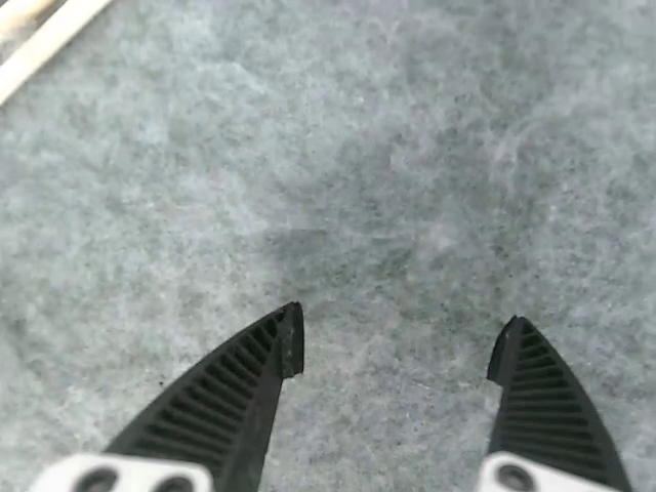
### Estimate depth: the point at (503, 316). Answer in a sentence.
The camera is 5.0 inches from the point at (503, 316).

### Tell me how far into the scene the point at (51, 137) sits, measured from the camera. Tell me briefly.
Depth: 4.7 inches.

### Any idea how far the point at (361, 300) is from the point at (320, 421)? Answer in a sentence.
They're about 1.5 inches apart.

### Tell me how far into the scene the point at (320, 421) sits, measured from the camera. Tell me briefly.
Somewhere near 5.2 inches.

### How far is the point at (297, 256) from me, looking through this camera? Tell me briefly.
Depth: 4.9 inches.

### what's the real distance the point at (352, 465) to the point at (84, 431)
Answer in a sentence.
It comes to 3.1 inches.

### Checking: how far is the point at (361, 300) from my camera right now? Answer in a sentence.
Its depth is about 5.0 inches.

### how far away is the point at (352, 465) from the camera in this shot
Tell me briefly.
Estimated at 5.3 inches.

